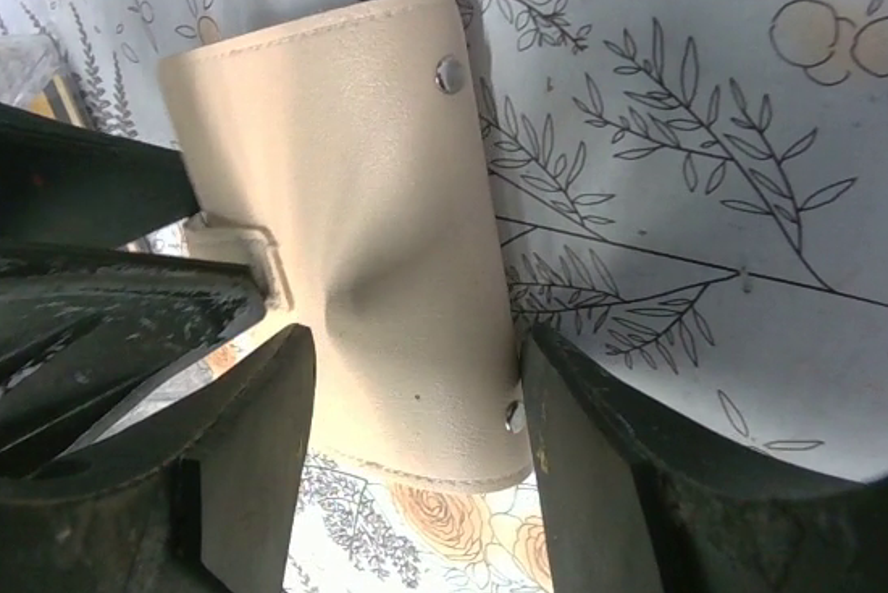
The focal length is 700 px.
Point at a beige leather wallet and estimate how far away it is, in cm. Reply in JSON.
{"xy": [331, 142], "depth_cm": 14.0}
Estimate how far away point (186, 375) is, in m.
0.279
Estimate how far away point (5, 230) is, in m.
0.178
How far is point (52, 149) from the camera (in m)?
0.172
